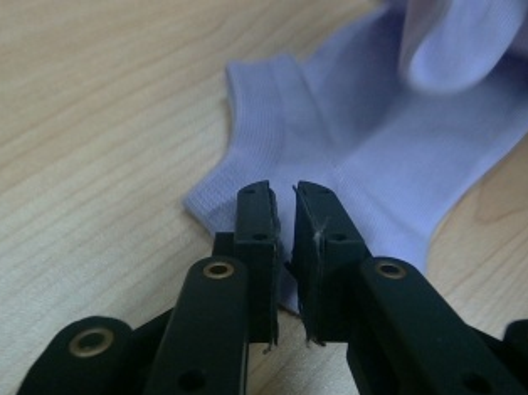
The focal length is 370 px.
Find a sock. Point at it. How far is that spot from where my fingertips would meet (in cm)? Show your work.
Where the fingertips would meet: at (280, 226), depth: about 11.4 cm
Sock: at (337, 128), depth: about 12.6 cm
Ahead = object depth - fingertip depth = 12.6 - 11.4 = 1.2 cm
Right of the fingertips: about 2.1 cm
Down from the fingertips: about -3.3 cm
Total distance = sqrt(ahead^2 + right^2 + down^2) = sqrt(1.2^2 + 2.1^2 + (-3.3)^2) = 4.1 cm
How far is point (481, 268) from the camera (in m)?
0.121
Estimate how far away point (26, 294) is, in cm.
10.3
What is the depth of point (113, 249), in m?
0.111
